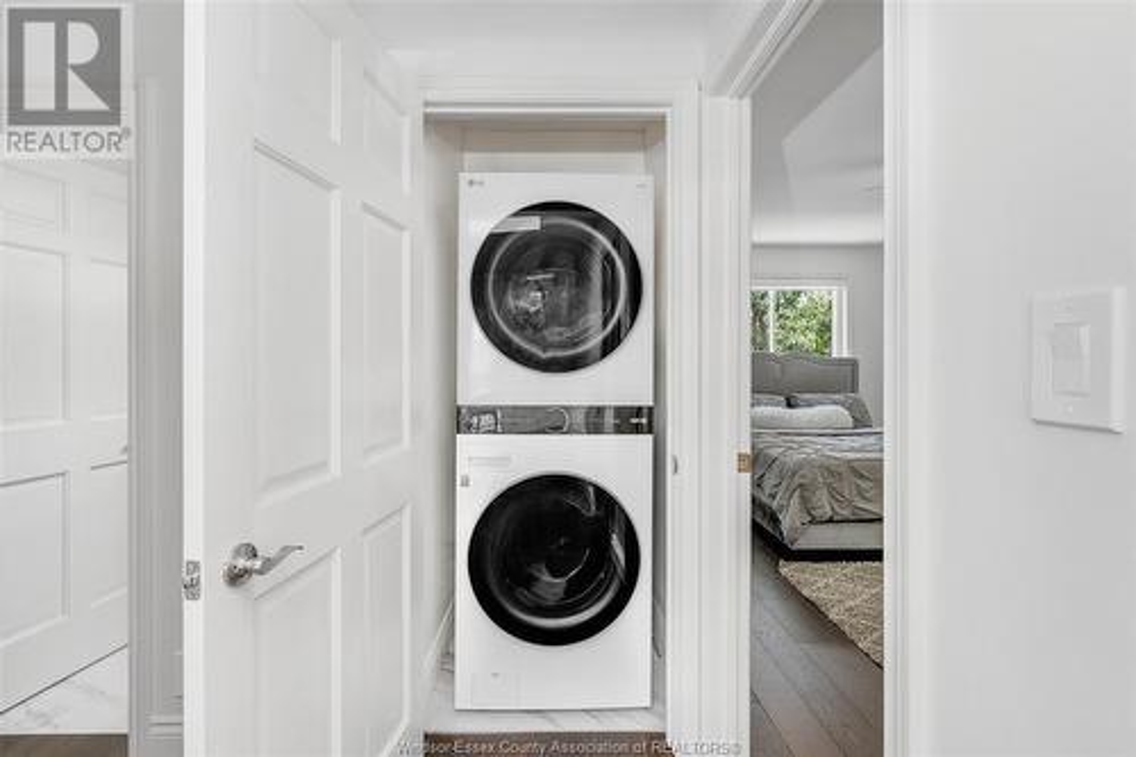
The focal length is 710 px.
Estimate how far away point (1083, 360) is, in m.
0.640
